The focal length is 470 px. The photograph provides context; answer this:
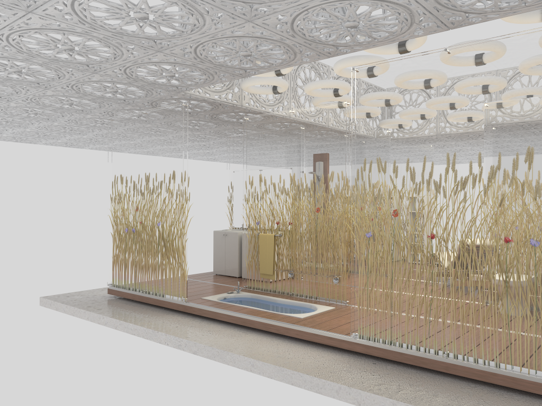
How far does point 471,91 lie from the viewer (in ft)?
12.4

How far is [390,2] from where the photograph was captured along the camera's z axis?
3487 mm

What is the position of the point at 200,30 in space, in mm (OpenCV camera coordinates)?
(-613, -1498, 4069)

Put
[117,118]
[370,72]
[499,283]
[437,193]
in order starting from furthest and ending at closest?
[117,118], [370,72], [437,193], [499,283]

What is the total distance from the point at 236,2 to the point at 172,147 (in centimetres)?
304

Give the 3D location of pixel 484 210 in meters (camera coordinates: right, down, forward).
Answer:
(1.69, 0.06, 3.73)

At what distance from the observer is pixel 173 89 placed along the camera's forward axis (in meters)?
6.18

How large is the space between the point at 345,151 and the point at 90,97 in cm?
368

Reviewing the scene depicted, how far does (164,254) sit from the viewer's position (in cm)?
635

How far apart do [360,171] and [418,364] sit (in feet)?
5.90

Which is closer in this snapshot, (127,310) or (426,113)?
(426,113)

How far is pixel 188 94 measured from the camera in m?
6.50

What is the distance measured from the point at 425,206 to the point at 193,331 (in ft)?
9.60

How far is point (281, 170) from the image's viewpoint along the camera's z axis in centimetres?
665

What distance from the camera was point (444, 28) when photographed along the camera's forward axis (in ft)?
13.1

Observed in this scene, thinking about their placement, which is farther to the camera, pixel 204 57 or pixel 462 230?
pixel 204 57

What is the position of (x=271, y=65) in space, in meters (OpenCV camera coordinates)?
(0.00, -1.49, 5.08)

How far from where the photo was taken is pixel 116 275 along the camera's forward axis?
709 cm

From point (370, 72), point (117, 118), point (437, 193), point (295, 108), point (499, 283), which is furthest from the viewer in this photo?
point (295, 108)

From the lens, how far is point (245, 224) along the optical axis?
7099 millimetres

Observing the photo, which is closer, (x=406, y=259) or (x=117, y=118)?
(x=406, y=259)

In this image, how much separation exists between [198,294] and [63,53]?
3.57 metres

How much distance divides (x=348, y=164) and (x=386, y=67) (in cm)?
191
